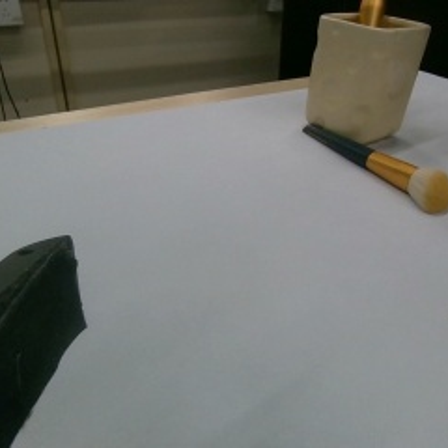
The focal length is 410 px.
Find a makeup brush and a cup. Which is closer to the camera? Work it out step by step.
Makeup brush: pixel (424, 182), depth ≈ 30.4 cm
Cup: pixel (366, 58), depth ≈ 34.8 cm
Compare the depths: 30.4 < 34.8
Closer to the camera: makeup brush
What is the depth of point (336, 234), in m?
0.28
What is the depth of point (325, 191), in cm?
32.6
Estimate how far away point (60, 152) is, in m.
0.36
